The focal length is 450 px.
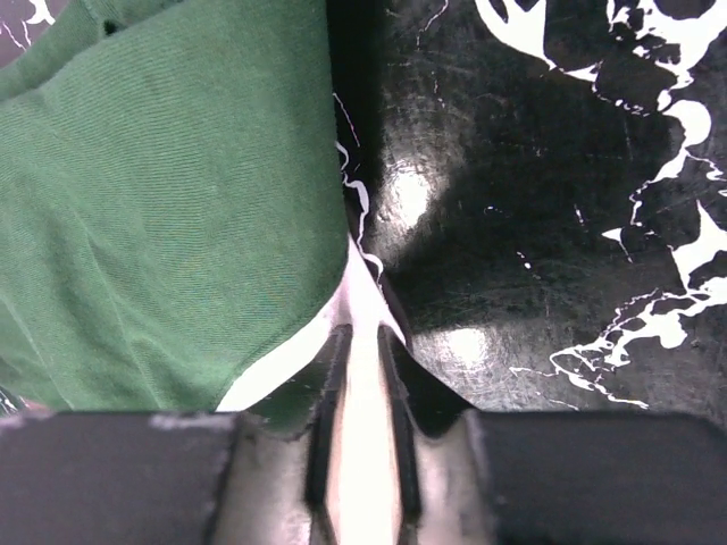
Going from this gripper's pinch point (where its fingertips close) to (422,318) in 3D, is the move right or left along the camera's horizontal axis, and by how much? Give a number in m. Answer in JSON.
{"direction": "right", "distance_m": 0.019}

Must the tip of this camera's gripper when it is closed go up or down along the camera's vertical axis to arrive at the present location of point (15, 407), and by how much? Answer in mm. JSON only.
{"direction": "down", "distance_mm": 82}

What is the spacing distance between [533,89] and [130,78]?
99mm

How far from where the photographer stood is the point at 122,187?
13.5 centimetres

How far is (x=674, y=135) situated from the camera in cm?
9.4

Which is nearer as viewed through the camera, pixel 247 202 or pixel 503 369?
pixel 247 202

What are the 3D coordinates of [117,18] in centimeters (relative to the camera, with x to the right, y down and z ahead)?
(-7.1, -7.3, 12.5)

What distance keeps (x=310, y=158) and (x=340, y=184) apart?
0.044 ft

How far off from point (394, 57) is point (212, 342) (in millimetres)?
105

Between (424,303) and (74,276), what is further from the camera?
(74,276)

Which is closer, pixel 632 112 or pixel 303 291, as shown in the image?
pixel 632 112

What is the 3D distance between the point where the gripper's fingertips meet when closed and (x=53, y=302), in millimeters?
147

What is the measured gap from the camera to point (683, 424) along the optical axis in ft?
0.111

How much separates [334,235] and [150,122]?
5.7cm

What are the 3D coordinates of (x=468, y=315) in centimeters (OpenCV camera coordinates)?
(3.1, 1.2, 13.7)

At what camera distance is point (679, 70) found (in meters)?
0.088

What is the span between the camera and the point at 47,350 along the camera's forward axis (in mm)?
215

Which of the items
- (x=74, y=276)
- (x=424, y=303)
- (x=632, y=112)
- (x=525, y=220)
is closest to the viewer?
(x=632, y=112)

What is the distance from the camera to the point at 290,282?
128 mm

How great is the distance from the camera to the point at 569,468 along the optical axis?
0.032m

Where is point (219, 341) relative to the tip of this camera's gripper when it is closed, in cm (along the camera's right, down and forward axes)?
(-4.8, 0.2, 0.0)

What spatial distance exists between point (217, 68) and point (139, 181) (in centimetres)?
4.7

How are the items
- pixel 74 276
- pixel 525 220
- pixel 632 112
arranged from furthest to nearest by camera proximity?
pixel 74 276
pixel 525 220
pixel 632 112

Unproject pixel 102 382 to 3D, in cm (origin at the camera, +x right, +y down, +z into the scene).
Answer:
(-13.1, 5.2, 21.7)

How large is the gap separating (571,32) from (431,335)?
0.092m

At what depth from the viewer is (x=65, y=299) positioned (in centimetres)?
19.4

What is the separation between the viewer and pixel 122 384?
217 mm
